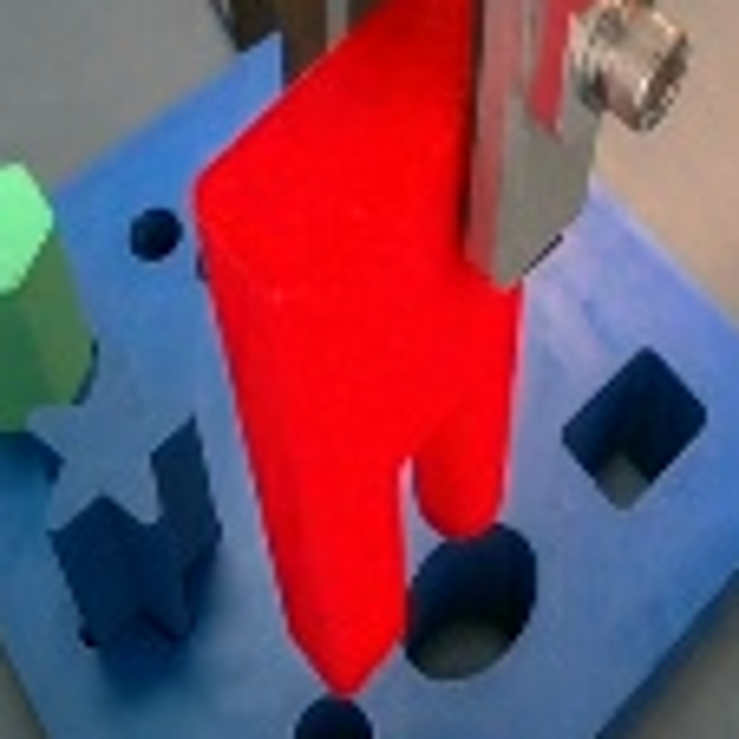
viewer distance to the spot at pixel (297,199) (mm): 130
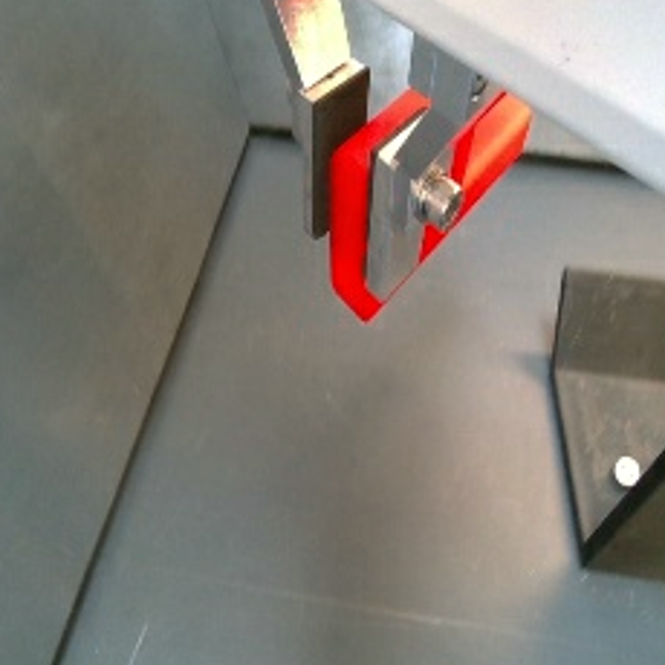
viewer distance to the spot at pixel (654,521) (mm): 163
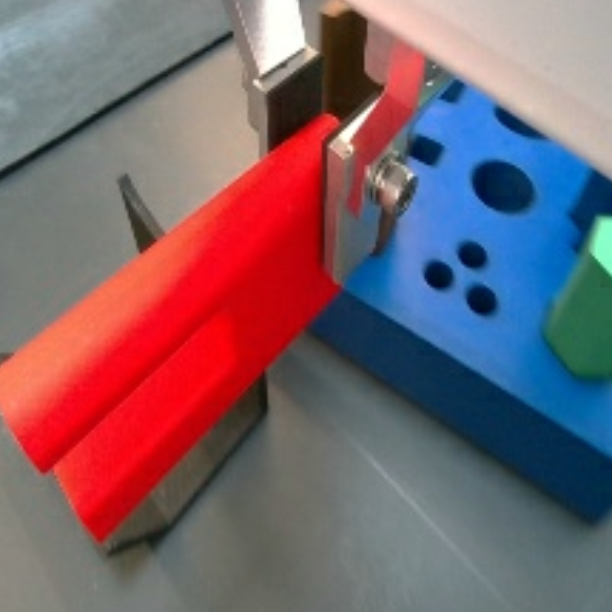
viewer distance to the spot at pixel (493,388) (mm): 235
